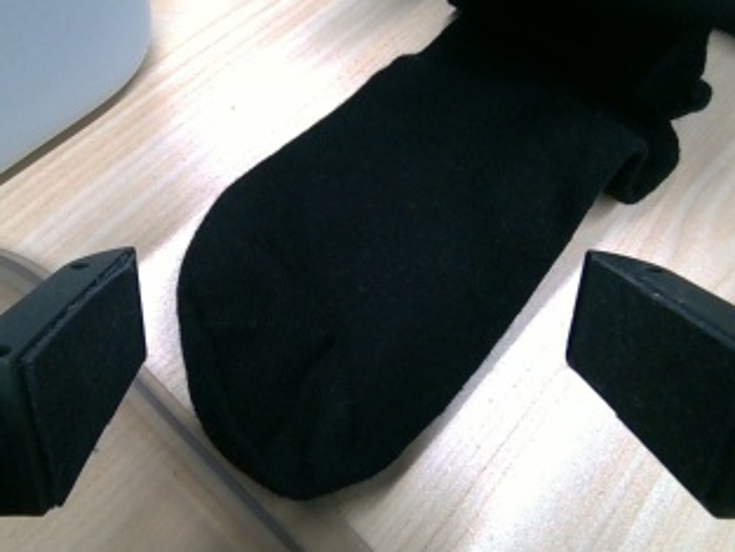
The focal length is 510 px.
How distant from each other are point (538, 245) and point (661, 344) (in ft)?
0.24

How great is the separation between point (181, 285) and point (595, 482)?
11.6cm

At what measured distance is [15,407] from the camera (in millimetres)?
58

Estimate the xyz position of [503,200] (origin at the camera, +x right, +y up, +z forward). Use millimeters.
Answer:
(39, 22, 152)

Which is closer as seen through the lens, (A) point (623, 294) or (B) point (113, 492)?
(A) point (623, 294)

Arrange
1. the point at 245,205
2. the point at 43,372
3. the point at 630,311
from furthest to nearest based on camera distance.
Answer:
the point at 245,205 > the point at 630,311 > the point at 43,372

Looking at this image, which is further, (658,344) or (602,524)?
(602,524)

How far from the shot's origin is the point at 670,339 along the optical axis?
0.255ft

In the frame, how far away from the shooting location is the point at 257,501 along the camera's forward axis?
0.12 metres

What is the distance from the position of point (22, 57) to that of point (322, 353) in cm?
10.0

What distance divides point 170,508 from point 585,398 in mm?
109

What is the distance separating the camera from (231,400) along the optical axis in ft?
0.40

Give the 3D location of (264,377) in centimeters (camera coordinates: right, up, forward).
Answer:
(-2.6, -2.5, 12.4)

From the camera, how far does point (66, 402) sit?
6.7cm

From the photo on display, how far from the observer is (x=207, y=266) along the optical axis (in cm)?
13.0

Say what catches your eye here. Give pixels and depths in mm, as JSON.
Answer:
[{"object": "black sock", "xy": [376, 285], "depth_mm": 138}]

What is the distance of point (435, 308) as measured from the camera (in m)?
0.14

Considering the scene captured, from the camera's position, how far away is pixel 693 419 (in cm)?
7.4
